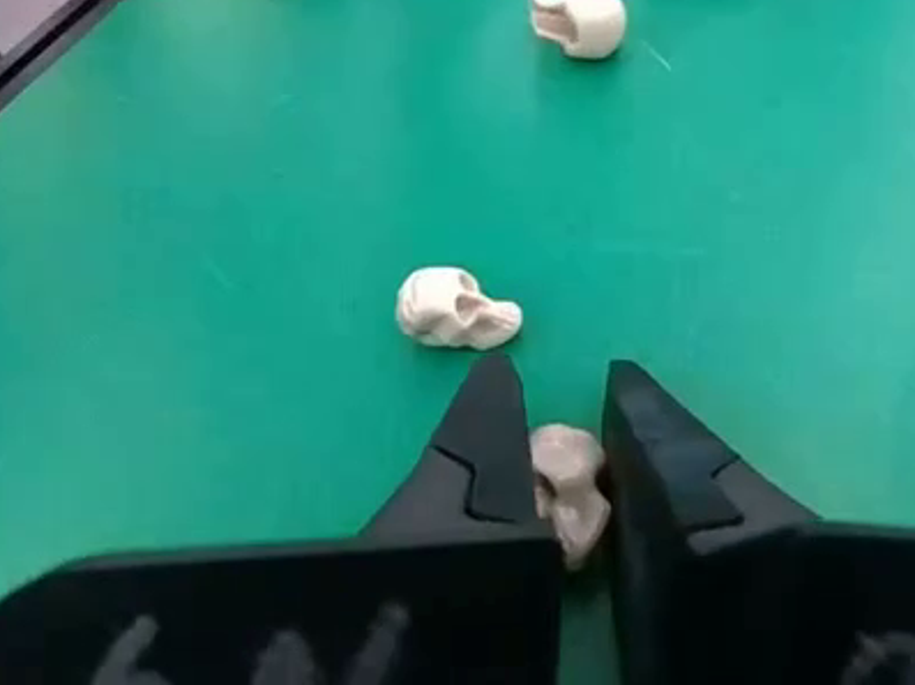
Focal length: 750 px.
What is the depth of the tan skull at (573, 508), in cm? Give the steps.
Physical size ≈ 1.8 cm
Edges: (562, 424), (581, 566)
Size in the image = √((581 - 562)² + (566 - 424)²) = 143 px
Distance = focal length · physical size / size in the image = 750 · 1.8 / 143 = 9.4 cm
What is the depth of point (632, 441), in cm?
8.1
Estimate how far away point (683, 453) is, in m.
0.077
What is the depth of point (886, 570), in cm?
3.7
